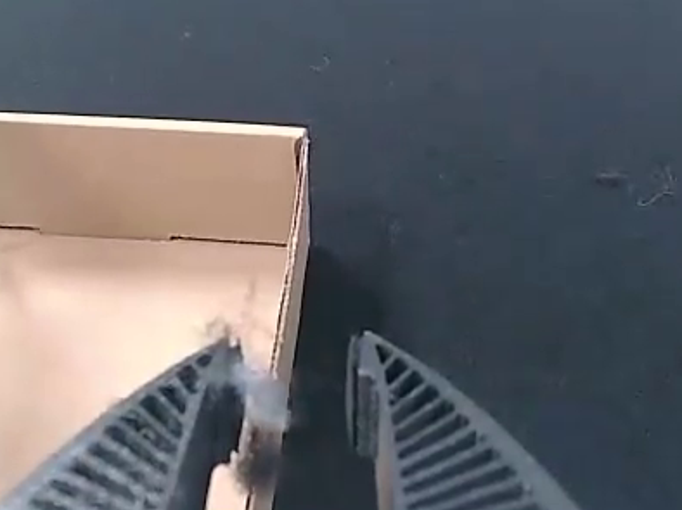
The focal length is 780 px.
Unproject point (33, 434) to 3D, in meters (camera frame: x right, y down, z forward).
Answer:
(-0.093, 0.054, 0.236)

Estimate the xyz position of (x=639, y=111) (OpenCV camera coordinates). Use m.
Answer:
(0.118, -0.057, 0.314)

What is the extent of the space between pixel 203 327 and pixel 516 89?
0.164m

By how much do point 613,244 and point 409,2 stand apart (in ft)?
0.538

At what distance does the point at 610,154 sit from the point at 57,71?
0.235 metres

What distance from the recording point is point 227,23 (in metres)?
0.365

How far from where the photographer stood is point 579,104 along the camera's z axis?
1.044 feet

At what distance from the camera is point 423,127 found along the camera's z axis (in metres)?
0.313

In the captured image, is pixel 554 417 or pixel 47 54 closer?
pixel 554 417

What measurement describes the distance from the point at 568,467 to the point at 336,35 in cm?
21.7

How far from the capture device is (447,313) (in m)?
0.255

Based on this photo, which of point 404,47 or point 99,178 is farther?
point 404,47

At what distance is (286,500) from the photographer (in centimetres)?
21.7

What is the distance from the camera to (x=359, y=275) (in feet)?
0.871

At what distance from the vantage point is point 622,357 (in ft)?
0.801

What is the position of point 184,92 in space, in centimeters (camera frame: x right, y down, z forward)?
(-6.7, -7.0, 33.1)

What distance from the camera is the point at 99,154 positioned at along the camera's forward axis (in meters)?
0.260

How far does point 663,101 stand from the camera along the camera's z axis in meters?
0.318

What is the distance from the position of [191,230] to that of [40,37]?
147 mm

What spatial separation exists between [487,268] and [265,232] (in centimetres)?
7.8

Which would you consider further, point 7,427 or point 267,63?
point 267,63
